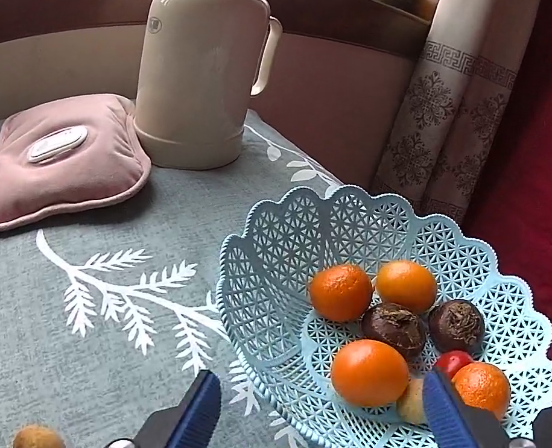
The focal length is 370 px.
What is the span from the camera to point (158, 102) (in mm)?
342

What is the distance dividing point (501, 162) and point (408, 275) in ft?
2.81

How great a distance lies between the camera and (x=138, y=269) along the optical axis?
24.3cm

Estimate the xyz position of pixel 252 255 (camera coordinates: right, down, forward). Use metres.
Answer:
(-0.014, 0.019, 0.223)

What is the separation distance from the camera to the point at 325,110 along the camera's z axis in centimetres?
80.6

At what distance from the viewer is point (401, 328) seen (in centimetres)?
20.8

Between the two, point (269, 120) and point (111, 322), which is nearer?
point (111, 322)

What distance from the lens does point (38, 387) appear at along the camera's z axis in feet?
0.52

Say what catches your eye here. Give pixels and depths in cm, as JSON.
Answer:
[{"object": "orange", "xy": [369, 373], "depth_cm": 17.1}, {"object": "blue basket", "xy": [265, 254], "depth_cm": 23.4}]

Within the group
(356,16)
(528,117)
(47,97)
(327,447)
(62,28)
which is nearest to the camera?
(327,447)

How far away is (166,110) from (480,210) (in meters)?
0.91

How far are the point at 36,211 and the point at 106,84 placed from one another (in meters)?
0.36

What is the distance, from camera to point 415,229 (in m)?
0.28

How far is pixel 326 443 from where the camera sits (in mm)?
115

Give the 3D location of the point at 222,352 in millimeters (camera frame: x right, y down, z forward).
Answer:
(-32, 73, 205)

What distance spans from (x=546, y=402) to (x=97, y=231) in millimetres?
323

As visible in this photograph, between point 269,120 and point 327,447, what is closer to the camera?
point 327,447

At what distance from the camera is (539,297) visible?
2.614 feet
